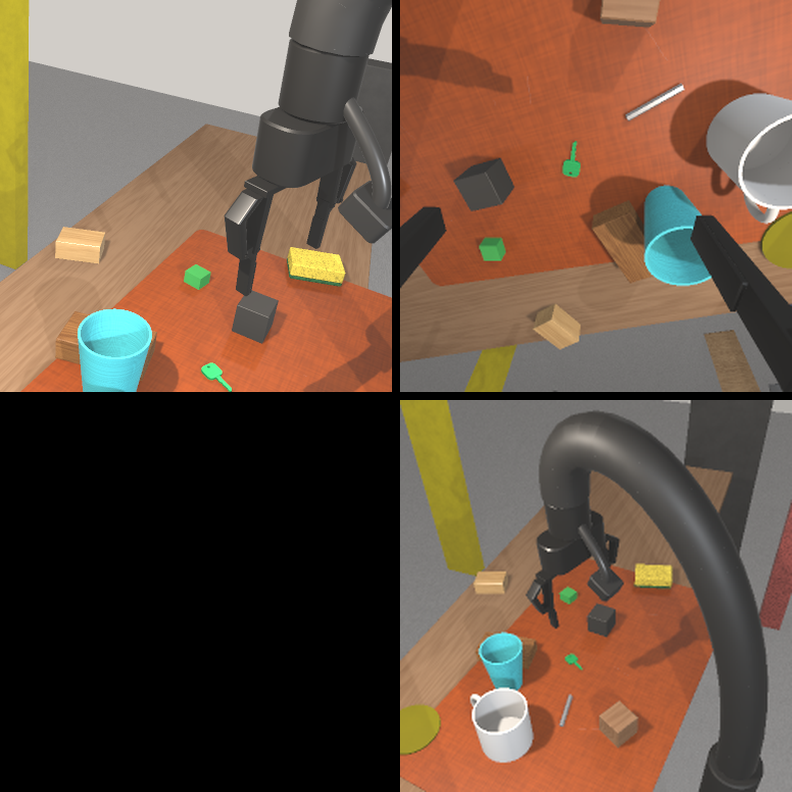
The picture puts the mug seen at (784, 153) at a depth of 29.7 centimeters.
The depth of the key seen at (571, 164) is 32.5 centimeters.
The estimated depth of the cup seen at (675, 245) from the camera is 32.3 centimeters.
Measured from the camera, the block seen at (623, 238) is 34.6 centimeters away.
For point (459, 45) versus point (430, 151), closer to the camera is point (459, 45).
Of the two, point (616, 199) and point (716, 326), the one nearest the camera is point (616, 199).
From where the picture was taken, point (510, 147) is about 32.1 centimeters away.
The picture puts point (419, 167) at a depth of 34.4 centimeters.
